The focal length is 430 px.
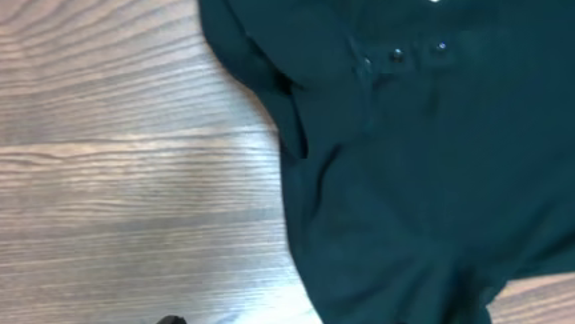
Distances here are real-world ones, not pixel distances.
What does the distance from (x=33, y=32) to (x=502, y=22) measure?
0.39m

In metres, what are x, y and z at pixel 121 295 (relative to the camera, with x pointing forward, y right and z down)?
(0.367, -0.143, 0.115)

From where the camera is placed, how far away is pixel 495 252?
39.4 centimetres

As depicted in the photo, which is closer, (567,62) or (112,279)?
(112,279)

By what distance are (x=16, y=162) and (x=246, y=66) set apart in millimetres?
205

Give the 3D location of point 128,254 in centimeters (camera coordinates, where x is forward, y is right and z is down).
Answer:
(36.6, -13.6, 7.9)

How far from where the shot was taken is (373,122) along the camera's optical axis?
366 millimetres

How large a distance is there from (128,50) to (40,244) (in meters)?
0.18

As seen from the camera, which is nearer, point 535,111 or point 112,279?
point 112,279

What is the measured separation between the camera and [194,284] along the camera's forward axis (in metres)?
0.37

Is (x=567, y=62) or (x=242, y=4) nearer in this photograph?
(x=242, y=4)

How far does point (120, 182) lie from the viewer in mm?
363

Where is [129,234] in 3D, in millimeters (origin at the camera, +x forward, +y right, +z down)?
(365, -134, 61)

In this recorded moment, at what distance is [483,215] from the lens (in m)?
0.39

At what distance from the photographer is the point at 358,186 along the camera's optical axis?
1.204 ft

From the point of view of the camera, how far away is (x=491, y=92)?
38.7cm

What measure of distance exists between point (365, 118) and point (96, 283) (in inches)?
10.56

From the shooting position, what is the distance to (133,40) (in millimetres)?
358

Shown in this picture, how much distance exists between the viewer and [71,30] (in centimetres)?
35.3

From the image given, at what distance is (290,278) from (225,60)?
195mm

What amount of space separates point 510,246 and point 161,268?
0.32 metres
